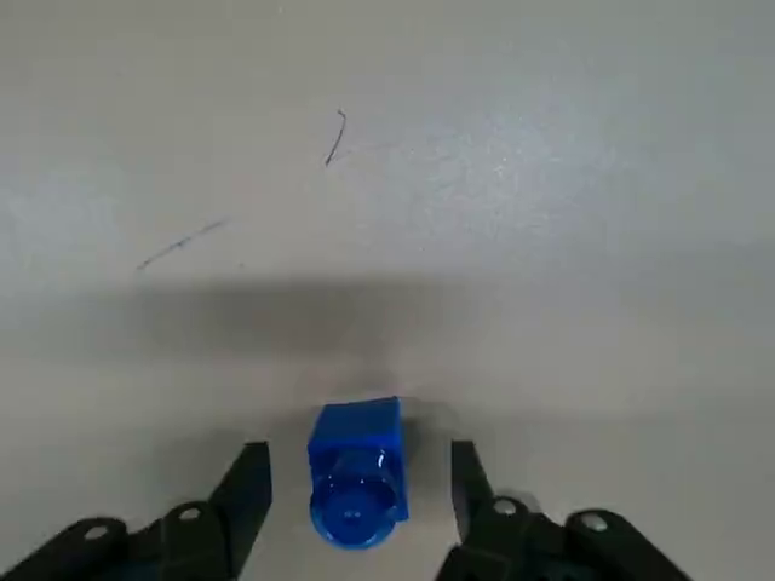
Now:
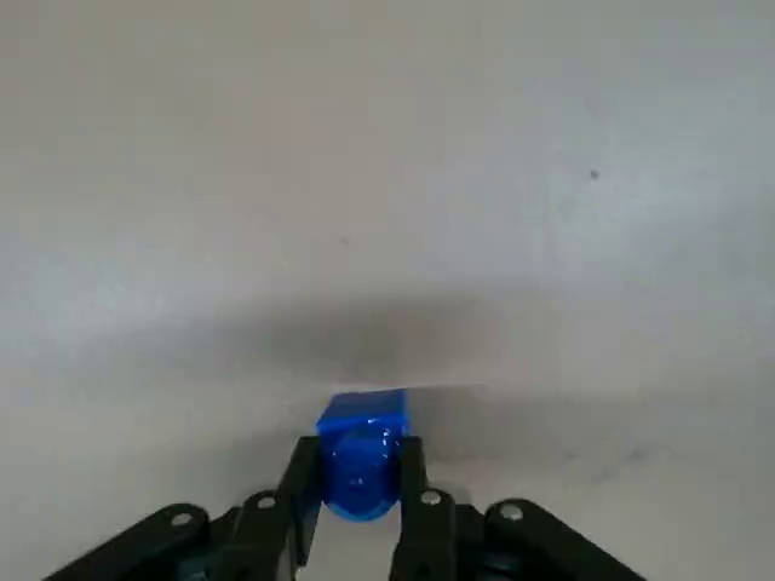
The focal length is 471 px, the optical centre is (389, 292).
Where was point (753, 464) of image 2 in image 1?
[251, 240]
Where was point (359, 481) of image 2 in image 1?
moved
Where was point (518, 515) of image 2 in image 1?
on the gripper
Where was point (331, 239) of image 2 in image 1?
out of view
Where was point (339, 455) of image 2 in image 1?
moved
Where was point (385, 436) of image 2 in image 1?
moved
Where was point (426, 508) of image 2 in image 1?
on the gripper
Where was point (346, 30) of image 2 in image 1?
out of view
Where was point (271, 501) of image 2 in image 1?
on the gripper
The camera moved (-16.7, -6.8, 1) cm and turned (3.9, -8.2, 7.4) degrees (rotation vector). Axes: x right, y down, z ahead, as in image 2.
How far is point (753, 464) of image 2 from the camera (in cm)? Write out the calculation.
Match in image 1: (251, 240)
Lens distortion: small
Corrected for the turn = (251, 240) rotated by (-3.9, 8.2, -7.4) degrees = (319, 287)
Shift in x = 319 − 753 = -434 px
Pixels from centre = 319 − 389 = -70 px
Depth = (focal length × move right − pixels from centre × move ahead) / shift = (471 × (-16.7) − (-70) × 1) / (-434) = (-7865.7 − (-70)) / (-434) = -7795.7 / (-434) = 18.0 cm
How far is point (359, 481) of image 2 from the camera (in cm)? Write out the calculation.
Match in image 1: it moved, so can't triangulate
Depth by eye ≈ 13.6 cm
